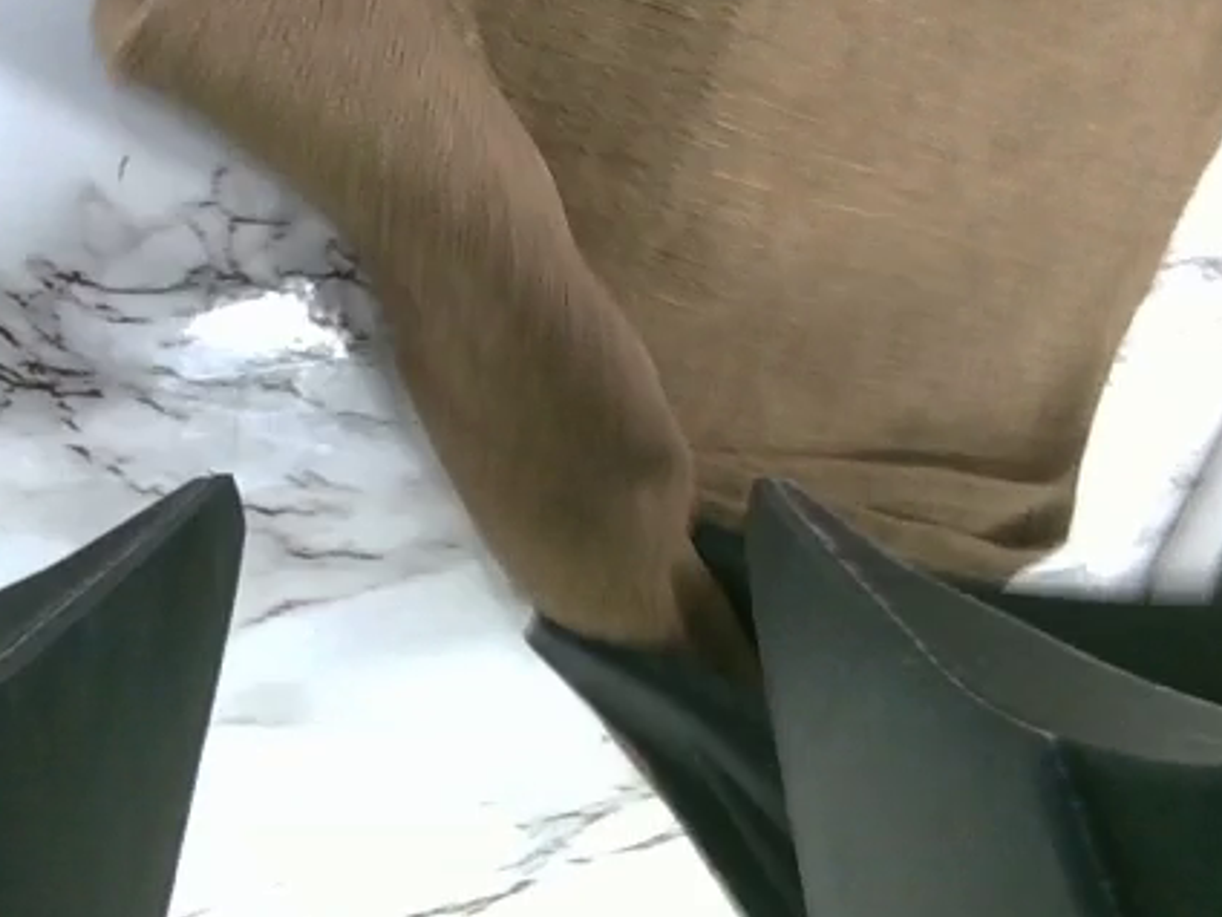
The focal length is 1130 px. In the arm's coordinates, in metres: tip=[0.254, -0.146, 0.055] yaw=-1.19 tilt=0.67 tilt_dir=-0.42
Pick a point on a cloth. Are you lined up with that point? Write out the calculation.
Cloth: at (753, 47)
Where the gripper would land if lowered straight down: (366, 381)
Offset right in the image ≈ 0.071 m
Offset up in the image ≈ 0.048 m
Image right, in the arm's axes = (cos(yaw), sin(yaw)) = (cos(-1.19), sin(-1.19)) = (0.372, -0.928)
Image up, in the arm's axes = (-sin(yaw), cos(yaw)) = (0.928, 0.372)
Move = offset right * image right + offset up * image up = 0.071 * (0.372, -0.928) + 0.048 * (0.928, 0.372) = (0.071, -0.048) m
New position = tip + move = (0.254, -0.146) + (0.071, -0.048) = (0.325, -0.194) m
Distance to move = sqrt(0.071^2 + (-0.048)^2) = 0.086 m
Lined up (within 0.02 m)? 0.086 >= 0.02, so no
